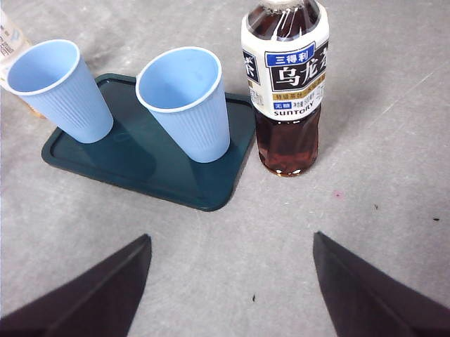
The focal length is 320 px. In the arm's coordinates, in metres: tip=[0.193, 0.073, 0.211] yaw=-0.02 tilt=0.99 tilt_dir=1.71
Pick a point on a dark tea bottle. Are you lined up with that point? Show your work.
Dark tea bottle: pixel (285, 33)
Going straight down, the gripper lands at: (279, 322)
Gap right in the image ≈ 0.031 m
Gap up in the image ≈ 0.135 m
Image right, in the arm's axes = (cos(yaw), sin(yaw)) = (cos(-0.02), sin(-0.02)) = (1.000, -0.020)
Image up, in the arm's axes = (-sin(yaw), cos(yaw)) = (0.020, 1.000)
Move = gap right × image right + gap up × image up = 0.031 × (1.000, -0.020) + 0.135 × (0.020, 1.000) = (0.034, 0.134) m
New position = tip + move = (0.193, 0.073) + (0.034, 0.134) = (0.227, 0.207) m
Length of the move = √(0.034² + 0.134²) = 0.138 m
Lined up (within 0.02 m)? 0.138 ≥ 0.02, so no
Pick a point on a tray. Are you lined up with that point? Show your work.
Tray: pixel (138, 158)
Going straight down, the gripper lands at: (279, 322)
Gap right in the image ≈ -0.155 m
Gap up in the image ≈ 0.183 m
Image right, in the arm's axes = (cos(yaw), sin(yaw)) = (cos(-0.02), sin(-0.02)) = (1.000, -0.020)
Image up, in the arm's axes = (-sin(yaw), cos(yaw)) = (0.020, 1.000)
Move = gap right × image right + gap up × image up = -0.155 × (1.000, -0.020) + 0.183 × (0.020, 1.000) = (-0.151, 0.186) m
New position = tip + move = (0.193, 0.073) + (-0.151, 0.186) = (0.042, 0.259) m
Length of the move = √((-0.151)² + 0.186²) = 0.240 m
Lined up (within 0.02 m)? 0.240 ≥ 0.02, so no
